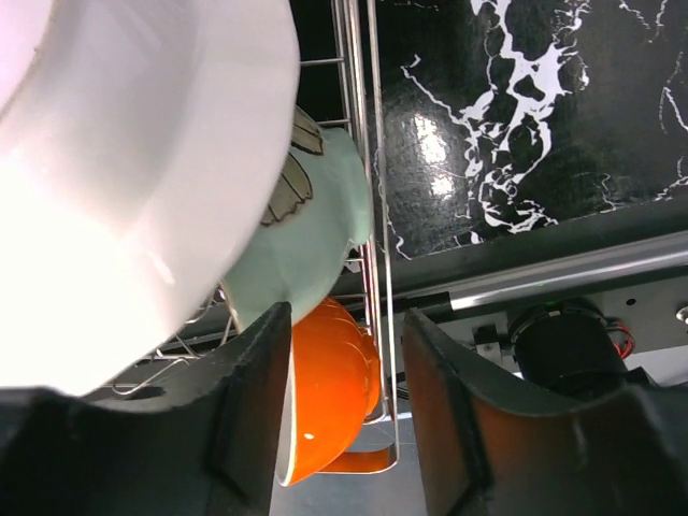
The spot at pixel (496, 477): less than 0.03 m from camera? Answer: no
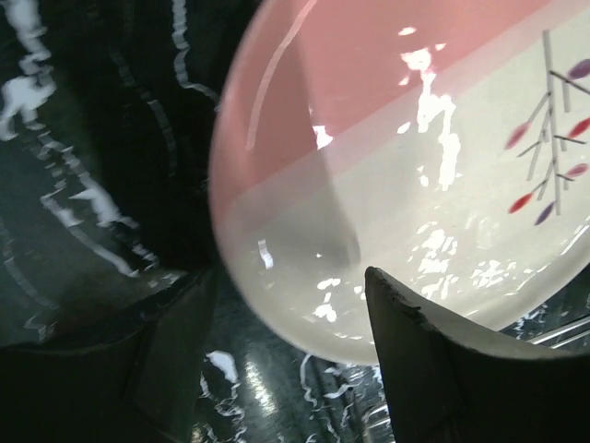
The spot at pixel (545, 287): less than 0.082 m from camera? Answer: no
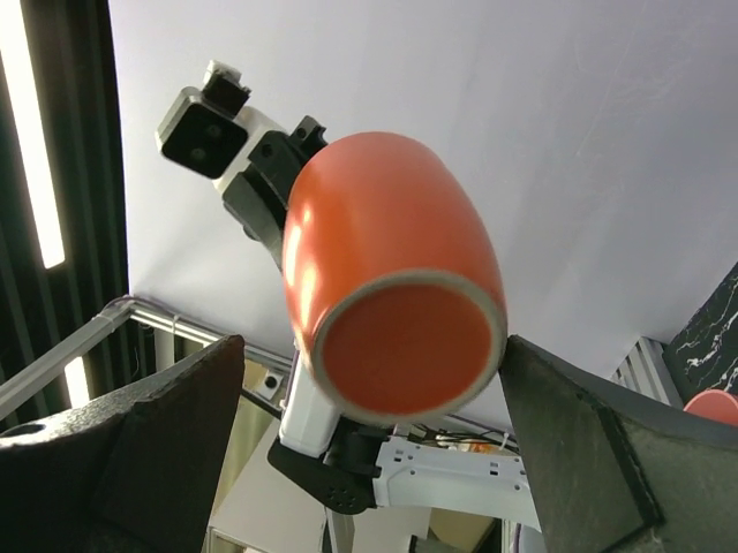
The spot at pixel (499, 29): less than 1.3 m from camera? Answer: yes
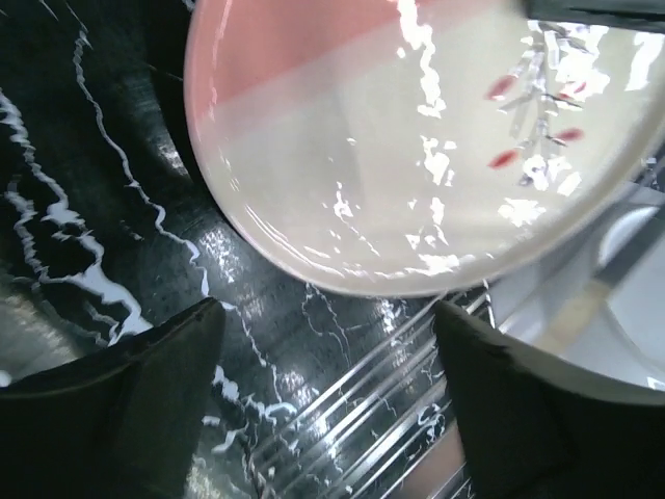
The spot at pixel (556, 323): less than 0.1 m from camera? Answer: no
